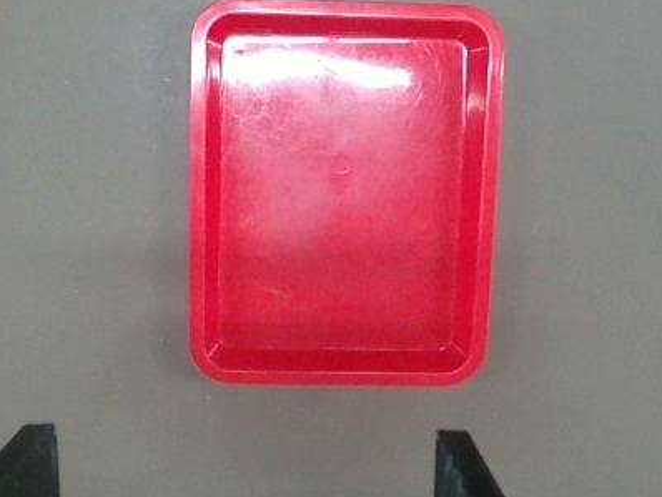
Calculate the gripper-frame translation, excluding approach, that aligns the gripper with the tray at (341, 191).
5.7cm right, 2.6cm up
Question for the scene: gripper goes 30cm ahead in its facing direction — is the tray still beyond it?
yes
